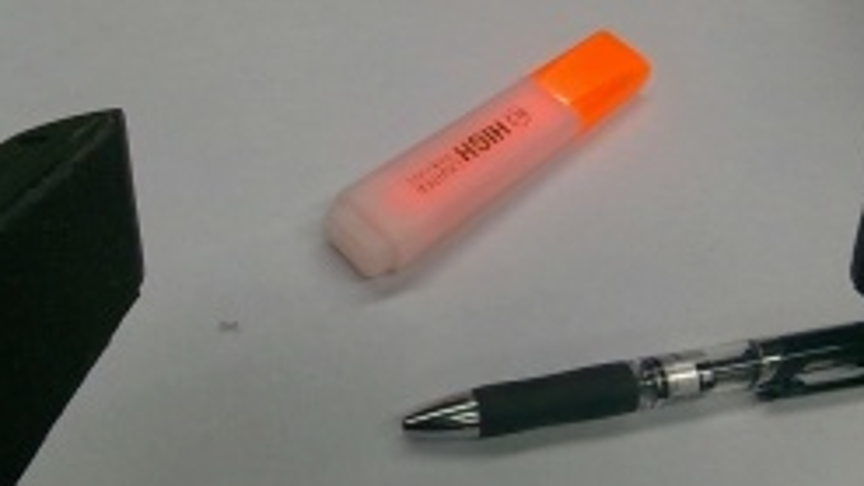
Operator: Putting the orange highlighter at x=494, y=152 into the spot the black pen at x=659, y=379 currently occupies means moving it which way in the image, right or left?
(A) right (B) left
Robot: A
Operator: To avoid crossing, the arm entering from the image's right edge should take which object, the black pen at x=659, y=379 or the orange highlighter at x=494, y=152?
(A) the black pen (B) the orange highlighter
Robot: A
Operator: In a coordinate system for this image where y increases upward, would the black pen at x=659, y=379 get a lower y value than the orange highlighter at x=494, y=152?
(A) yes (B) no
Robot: A
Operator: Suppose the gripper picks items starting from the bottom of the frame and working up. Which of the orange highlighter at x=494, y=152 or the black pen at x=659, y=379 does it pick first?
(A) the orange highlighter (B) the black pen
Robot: B
